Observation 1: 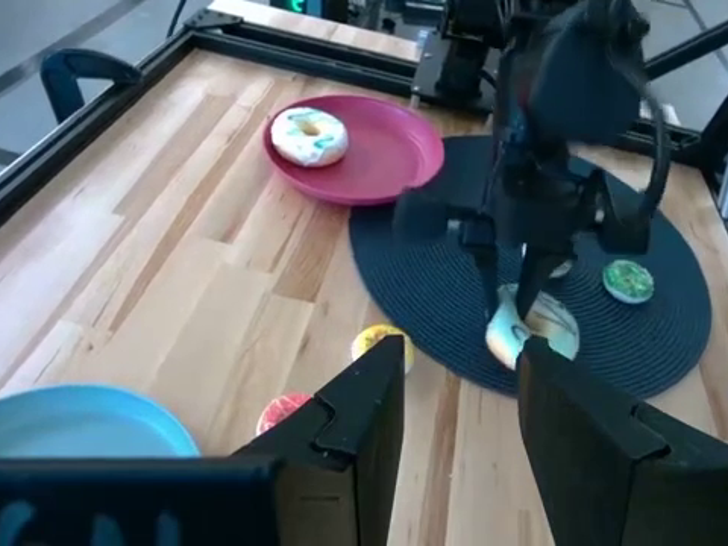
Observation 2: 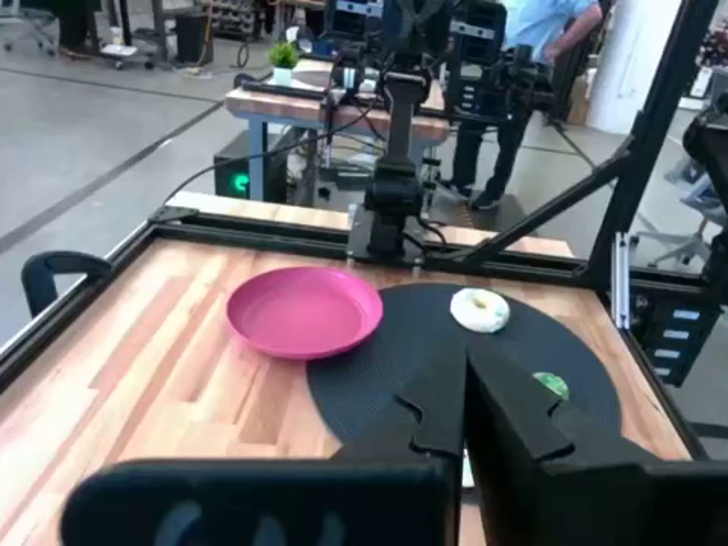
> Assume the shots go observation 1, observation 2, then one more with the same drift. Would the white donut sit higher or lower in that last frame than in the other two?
Lower.
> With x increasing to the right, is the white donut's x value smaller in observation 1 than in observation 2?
Yes.
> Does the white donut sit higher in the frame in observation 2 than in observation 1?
No.
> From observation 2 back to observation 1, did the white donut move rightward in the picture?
No.
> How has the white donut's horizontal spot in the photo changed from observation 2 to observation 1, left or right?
Left.
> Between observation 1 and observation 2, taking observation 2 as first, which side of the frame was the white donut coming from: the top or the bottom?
The bottom.
